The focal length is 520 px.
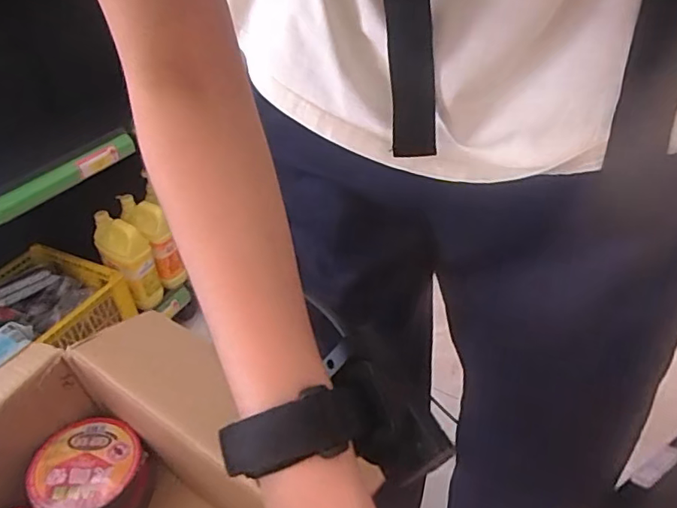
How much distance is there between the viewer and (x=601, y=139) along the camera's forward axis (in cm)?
34.6

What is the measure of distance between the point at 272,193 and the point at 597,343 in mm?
312

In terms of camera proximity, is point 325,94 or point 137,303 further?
point 137,303

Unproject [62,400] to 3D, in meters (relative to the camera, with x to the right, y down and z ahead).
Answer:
(-0.263, 0.137, 0.489)

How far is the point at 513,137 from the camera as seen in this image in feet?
1.225

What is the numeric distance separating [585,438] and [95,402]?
44.5 cm

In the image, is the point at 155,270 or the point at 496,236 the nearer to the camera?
the point at 496,236

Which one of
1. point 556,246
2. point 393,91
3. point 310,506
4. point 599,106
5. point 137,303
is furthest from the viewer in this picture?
point 137,303

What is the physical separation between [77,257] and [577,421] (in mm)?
1029

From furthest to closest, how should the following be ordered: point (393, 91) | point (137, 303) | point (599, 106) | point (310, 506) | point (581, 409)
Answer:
1. point (137, 303)
2. point (581, 409)
3. point (393, 91)
4. point (599, 106)
5. point (310, 506)

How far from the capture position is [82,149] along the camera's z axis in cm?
98.6

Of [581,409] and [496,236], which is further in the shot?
[581,409]

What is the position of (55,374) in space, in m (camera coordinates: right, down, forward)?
(-0.261, 0.109, 0.469)

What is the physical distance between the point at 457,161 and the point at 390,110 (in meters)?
0.062

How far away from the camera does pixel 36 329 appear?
38.01 inches

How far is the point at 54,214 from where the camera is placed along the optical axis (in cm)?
115.5

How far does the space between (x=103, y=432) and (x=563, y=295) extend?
424 millimetres

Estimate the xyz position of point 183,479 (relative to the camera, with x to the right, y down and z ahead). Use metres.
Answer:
(-0.158, 0.223, 0.541)

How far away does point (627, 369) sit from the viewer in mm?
462

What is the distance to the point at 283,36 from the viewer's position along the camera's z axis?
1.329 feet

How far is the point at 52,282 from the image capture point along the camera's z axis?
3.555ft

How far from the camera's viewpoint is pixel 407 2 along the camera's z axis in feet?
1.096

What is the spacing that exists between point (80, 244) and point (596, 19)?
1.140 metres
